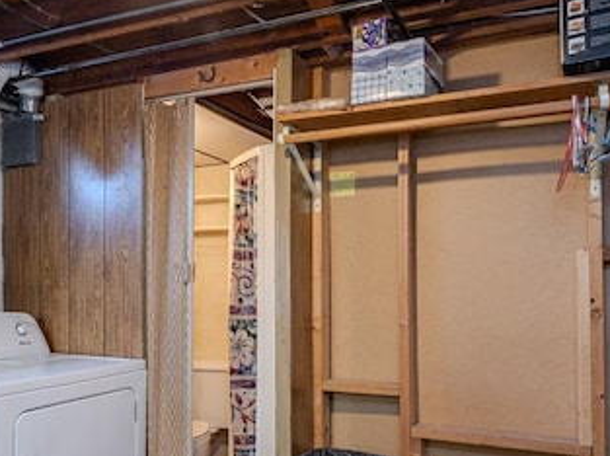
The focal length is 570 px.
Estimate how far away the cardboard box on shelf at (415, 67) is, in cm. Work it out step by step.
Opposite edges: (415, 38), (415, 97)
Real size ≈ 20.8 cm
Size in the image = 97 - 38 = 59 px
Depth = focal length · real size / size in the image = 570 · 20.8 / 59 = 200.9 cm
